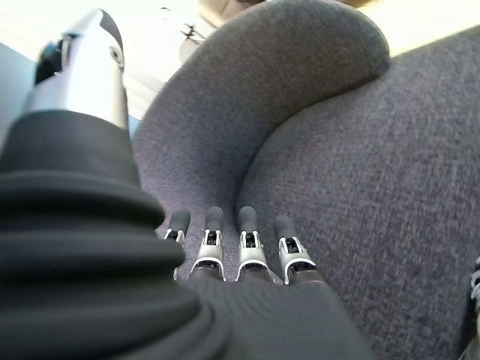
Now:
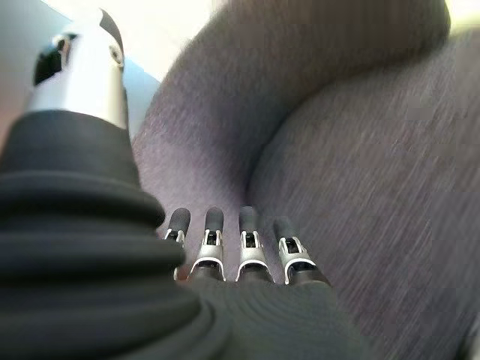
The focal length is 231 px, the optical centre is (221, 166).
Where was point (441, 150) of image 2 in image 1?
[402, 154]
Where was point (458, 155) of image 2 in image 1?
[417, 156]
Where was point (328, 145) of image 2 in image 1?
[306, 163]
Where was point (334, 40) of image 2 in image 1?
[296, 75]
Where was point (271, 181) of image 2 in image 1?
[257, 203]
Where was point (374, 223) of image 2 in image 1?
[360, 225]
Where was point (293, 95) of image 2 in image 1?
[266, 124]
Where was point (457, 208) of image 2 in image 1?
[427, 200]
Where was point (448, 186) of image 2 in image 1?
[415, 182]
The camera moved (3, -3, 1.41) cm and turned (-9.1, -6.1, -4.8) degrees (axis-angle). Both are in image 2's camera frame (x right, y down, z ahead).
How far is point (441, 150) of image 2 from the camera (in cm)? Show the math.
Match in image 1: (402, 154)
Lens distortion: too large to triangulate
Depth: about 34.1 cm
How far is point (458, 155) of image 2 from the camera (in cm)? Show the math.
Match in image 1: (417, 156)
Lens distortion: too large to triangulate
Depth: about 32.3 cm
